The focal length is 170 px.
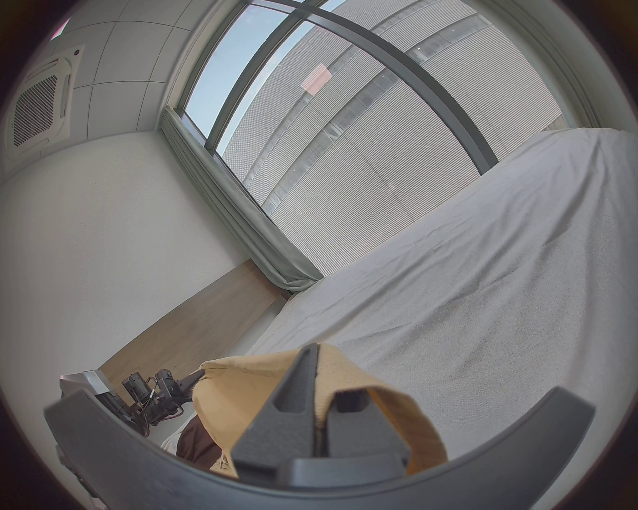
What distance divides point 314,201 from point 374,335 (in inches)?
38.52

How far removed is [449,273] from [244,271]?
4.190ft

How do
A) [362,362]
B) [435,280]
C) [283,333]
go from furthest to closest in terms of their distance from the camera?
[283,333]
[435,280]
[362,362]

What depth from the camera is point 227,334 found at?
93.2 cm

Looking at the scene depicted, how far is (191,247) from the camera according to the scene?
3.613ft

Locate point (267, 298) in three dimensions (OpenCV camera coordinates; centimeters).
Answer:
(-39.1, 32.8, 125.8)

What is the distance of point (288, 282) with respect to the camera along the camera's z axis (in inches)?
51.85

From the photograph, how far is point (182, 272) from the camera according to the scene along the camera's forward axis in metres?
0.970

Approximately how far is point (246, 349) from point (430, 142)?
1666 millimetres

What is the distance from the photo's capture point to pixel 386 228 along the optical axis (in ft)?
3.397

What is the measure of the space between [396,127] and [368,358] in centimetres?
109.3

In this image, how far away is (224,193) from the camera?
1.218 meters

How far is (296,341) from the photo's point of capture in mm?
606

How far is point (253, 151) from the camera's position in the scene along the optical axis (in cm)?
117.1

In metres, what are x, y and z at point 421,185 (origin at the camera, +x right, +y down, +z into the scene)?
(0.592, -0.402, 0.854)

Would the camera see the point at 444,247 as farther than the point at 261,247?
No

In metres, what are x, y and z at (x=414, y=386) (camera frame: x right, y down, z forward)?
(0.139, 0.191, 0.191)

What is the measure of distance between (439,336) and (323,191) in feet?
3.432

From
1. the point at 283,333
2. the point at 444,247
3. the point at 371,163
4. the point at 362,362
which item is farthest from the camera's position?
the point at 371,163

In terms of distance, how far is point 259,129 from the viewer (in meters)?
1.075

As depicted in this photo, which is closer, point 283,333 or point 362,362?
point 362,362

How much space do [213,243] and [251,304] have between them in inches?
23.08
